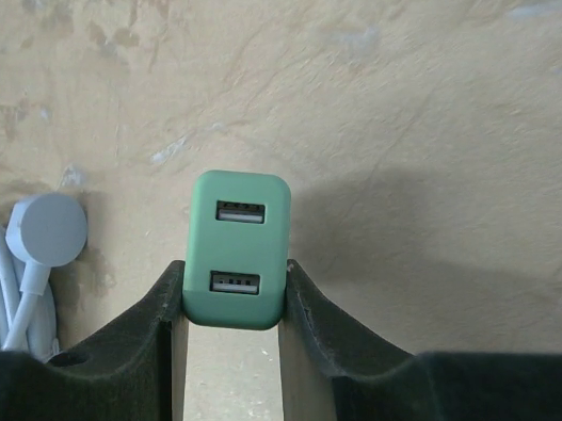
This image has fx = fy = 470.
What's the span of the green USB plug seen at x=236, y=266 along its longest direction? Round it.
I'd guess 4 cm.
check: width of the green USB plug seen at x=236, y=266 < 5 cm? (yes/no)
yes
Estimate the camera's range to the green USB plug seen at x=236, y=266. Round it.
Roughly 12 cm from the viewpoint.
